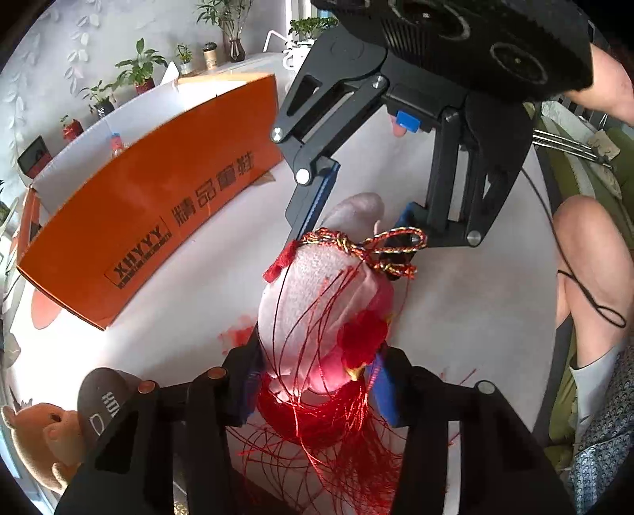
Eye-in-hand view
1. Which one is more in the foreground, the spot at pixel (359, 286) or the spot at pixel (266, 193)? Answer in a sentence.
Looking at the spot at pixel (359, 286) and the spot at pixel (266, 193), what sits nearer the lens is the spot at pixel (359, 286).
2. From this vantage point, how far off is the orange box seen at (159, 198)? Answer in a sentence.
Seen from the camera, the orange box seen at (159, 198) lies at a depth of 146 mm.
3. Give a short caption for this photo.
Gripper holding a tasselled pink plush
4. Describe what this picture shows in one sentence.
Black gripper jaws hold a pink plush toy with red tassels and braided cord over a white table, with an open orange box and small potted plants behind it.
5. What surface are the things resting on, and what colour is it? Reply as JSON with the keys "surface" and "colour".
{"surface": "table", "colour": "white"}
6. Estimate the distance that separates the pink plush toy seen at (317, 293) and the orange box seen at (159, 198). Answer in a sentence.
The estimated distance from the orange box seen at (159, 198) to the pink plush toy seen at (317, 293) is 138 mm.
